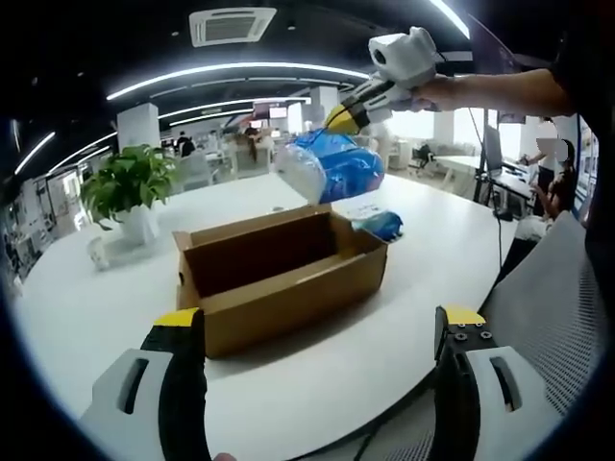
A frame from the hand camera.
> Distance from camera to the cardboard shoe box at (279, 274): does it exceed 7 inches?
yes
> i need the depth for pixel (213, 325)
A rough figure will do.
18 centimeters
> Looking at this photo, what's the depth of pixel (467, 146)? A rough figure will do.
342 centimeters
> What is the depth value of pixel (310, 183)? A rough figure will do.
23 centimeters
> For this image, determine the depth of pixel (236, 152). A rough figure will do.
214 centimeters
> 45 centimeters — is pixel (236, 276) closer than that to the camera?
yes
